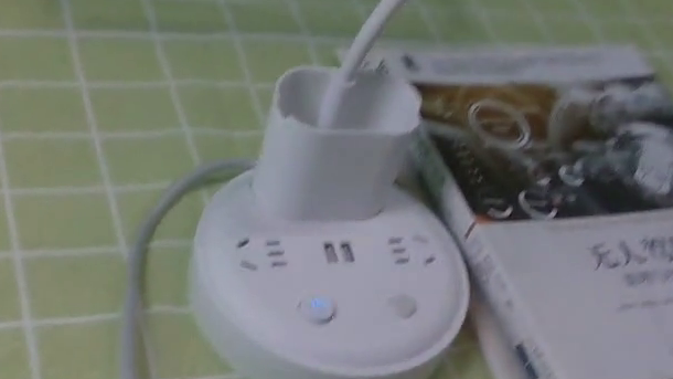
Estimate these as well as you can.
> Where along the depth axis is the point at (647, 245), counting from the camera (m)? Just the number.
0.54
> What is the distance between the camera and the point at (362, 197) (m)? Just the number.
0.48
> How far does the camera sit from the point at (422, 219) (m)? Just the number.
0.50
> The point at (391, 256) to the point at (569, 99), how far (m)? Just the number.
0.20
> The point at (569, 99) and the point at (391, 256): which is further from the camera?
point at (569, 99)
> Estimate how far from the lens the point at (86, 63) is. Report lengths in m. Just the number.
0.57
